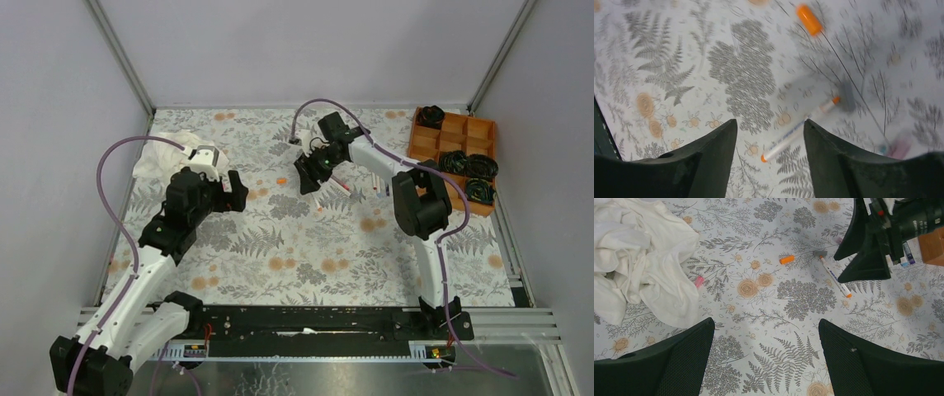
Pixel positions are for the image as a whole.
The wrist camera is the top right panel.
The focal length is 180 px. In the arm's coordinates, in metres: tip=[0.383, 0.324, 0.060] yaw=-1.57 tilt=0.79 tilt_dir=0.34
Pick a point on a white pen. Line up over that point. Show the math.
White pen: at (792, 133)
Going straight down, the gripper lands at: (786, 111)
Gap right in the image ≈ 0.008 m
Gap up in the image ≈ -0.026 m
Image right, in the arm's axes = (cos(yaw), sin(yaw)) = (cos(-1.57), sin(-1.57)) = (0.001, -1.000)
Image up, in the arm's axes = (-sin(yaw), cos(yaw)) = (1.000, 0.001)
Move = gap right × image right + gap up × image up = 0.008 × (0.001, -1.000) + (-0.026) × (1.000, 0.001) = (-0.026, -0.008) m
Target = tip + move = (0.383, 0.324) + (-0.026, -0.008) = (0.357, 0.316) m
Distance to move = √((-0.026)² + (-0.008)²) = 0.027 m
Lined up already (within 0.02 m)? 0.027 ≥ 0.02, so no
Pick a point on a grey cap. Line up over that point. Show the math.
Grey cap: at (846, 99)
Going straight down, the gripper lands at: (786, 111)
Gap right in the image ≈ 0.062 m
Gap up in the image ≈ 0.015 m
Image right, in the arm's axes = (cos(yaw), sin(yaw)) = (cos(-1.57), sin(-1.57)) = (0.001, -1.000)
Image up, in the arm's axes = (-sin(yaw), cos(yaw)) = (1.000, 0.001)
Move = gap right × image right + gap up × image up = 0.062 × (0.001, -1.000) + 0.015 × (1.000, 0.001) = (0.015, -0.062) m
Target = tip + move = (0.383, 0.324) + (0.015, -0.062) = (0.398, 0.262) m
Distance to move = √(0.015² + (-0.062)²) = 0.064 m
Lined up already (within 0.02 m)? 0.064 ≥ 0.02, so no
